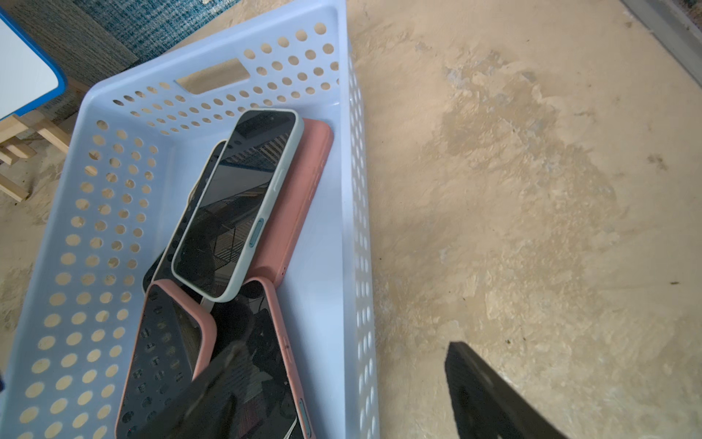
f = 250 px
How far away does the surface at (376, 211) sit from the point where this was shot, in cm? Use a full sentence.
The range from the camera to the surface at (376, 211) is 20.3 centimetres.
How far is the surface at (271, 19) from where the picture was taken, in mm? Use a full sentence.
In this image, the depth of the surface at (271, 19) is roughly 175 millimetres.
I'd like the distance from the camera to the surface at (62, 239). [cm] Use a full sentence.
The z-distance from the camera to the surface at (62, 239) is 20.2 centimetres.
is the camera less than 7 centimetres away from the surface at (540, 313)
No
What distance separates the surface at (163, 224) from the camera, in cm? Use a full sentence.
The camera sees the surface at (163, 224) at a depth of 27.3 centimetres.
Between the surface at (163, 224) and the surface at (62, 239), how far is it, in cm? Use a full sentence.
A string stretched from the surface at (62, 239) to the surface at (163, 224) would measure 7.8 centimetres.
